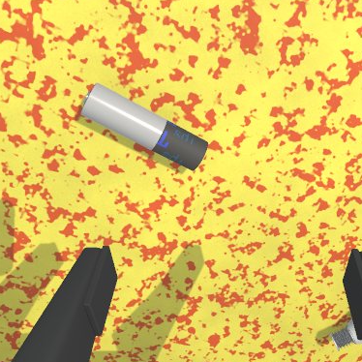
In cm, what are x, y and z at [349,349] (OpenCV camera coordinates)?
(13.1, 13.1, 29.7)

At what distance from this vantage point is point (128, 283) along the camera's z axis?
26.4cm

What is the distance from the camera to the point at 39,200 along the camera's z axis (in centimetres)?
23.7

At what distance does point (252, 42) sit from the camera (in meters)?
0.20

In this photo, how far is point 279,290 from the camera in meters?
0.27

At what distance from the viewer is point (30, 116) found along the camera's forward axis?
0.713ft

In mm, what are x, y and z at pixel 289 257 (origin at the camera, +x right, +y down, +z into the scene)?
(74, 52, 260)

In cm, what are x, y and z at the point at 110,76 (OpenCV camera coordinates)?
(-3.6, -5.4, 20.9)

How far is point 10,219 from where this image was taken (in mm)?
242

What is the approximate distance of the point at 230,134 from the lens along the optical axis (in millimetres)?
223

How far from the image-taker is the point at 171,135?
0.21 meters

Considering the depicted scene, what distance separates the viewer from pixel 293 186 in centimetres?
23.8
